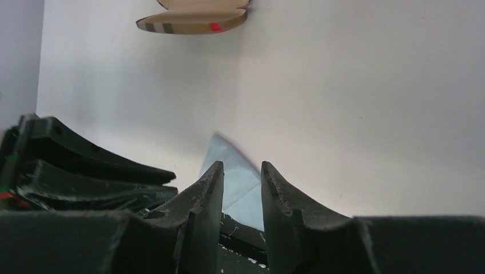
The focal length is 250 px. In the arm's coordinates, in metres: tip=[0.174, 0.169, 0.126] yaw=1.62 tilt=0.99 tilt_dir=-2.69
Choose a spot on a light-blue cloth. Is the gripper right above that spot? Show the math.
Light-blue cloth: pixel (241, 200)
Going straight down, the gripper lands at: (304, 152)
Error right in the picture ≈ -0.076 m
Error up in the picture ≈ -0.060 m
Picture right, in the arm's axes = (cos(yaw), sin(yaw)) = (cos(1.62), sin(1.62)) = (-0.049, 0.999)
Picture up, in the arm's axes = (-sin(yaw), cos(yaw)) = (-0.999, -0.049)
Move = error right × picture right + error up × picture up = -0.076 × (-0.049, 0.999) + (-0.060) × (-0.999, -0.049) = (0.064, -0.073) m
Goal = tip + move = (0.174, 0.169) + (0.064, -0.073) = (0.238, 0.096) m
Distance to move = √(0.064² + (-0.073)²) = 0.097 m
Lined up (within 0.02 m)? 0.097 ≥ 0.02, so no
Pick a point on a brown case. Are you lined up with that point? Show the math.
Brown case: pixel (194, 16)
Going straight down, the gripper lands at: (304, 152)
Error right in the picture ≈ -0.121 m
Error up in the picture ≈ 0.158 m
Picture right, in the arm's axes = (cos(yaw), sin(yaw)) = (cos(1.62), sin(1.62)) = (-0.049, 0.999)
Picture up, in the arm's axes = (-sin(yaw), cos(yaw)) = (-0.999, -0.049)
Move = error right × picture right + error up × picture up = -0.121 × (-0.049, 0.999) + 0.158 × (-0.999, -0.049) = (-0.152, -0.129) m
Goal = tip + move = (0.174, 0.169) + (-0.152, -0.129) = (0.022, 0.040) m
Distance to move = √((-0.152)² + (-0.129)²) = 0.199 m
Lined up (within 0.02 m)? 0.199 ≥ 0.02, so no
